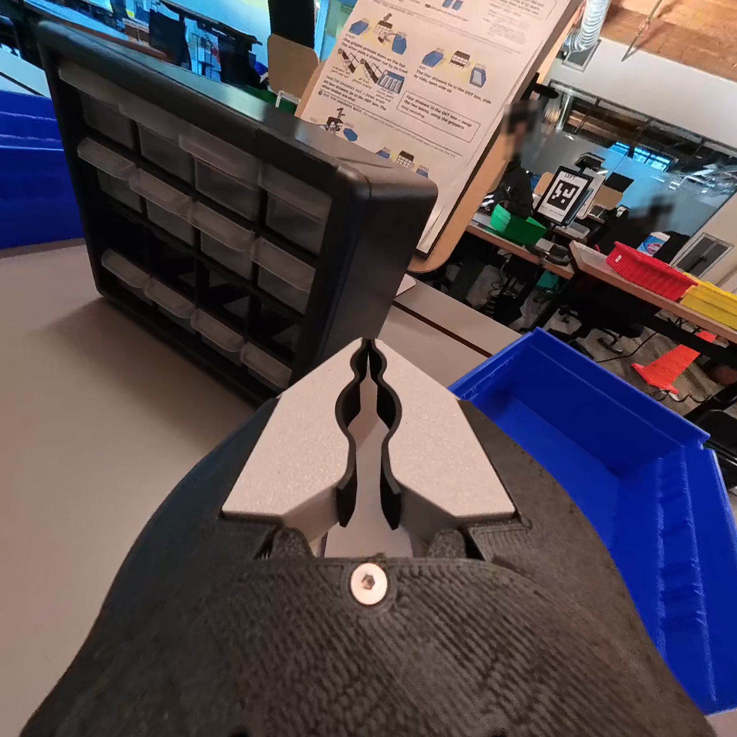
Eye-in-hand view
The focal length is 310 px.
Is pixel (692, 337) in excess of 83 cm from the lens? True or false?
true
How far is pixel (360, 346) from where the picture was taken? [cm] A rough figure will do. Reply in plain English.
Pixel (360, 346) sits 12 cm from the camera.
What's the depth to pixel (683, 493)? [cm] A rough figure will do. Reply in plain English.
Pixel (683, 493) is at a depth of 29 cm.
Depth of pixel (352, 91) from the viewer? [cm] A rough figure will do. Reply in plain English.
The distance from the camera to pixel (352, 91) is 48 cm.
